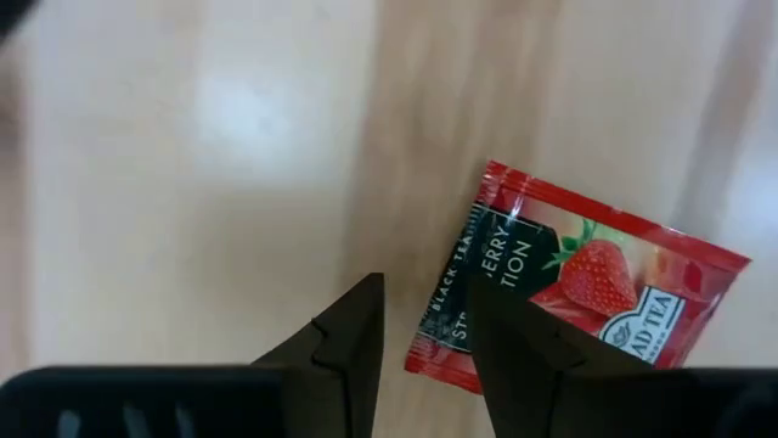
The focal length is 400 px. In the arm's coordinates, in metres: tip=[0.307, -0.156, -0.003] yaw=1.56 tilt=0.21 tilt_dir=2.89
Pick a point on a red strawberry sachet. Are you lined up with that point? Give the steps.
Red strawberry sachet: pixel (623, 275)
Spot straight below the gripper: (426, 287)
Offset right in the picture ≈ 0.055 m
Offset up in the picture ≈ 0.005 m
Picture right, in the arm's axes = (cos(yaw), sin(yaw)) = (cos(1.56), sin(1.56)) = (0.011, 1.000)
Picture up, in the arm's axes = (-sin(yaw), cos(yaw)) = (-1.000, 0.011)
Move = offset right · picture right + offset up · picture up = 0.055 · (0.011, 1.000) + 0.005 · (-1.000, 0.011) = (-0.004, 0.055) m
Target = tip + move = (0.307, -0.156) + (-0.004, 0.055) = (0.303, -0.101) m
Length of the move = √((-0.004)² + 0.055²) = 0.055 m
Lined up (within 0.02 m)? 0.055 ≥ 0.02, so no
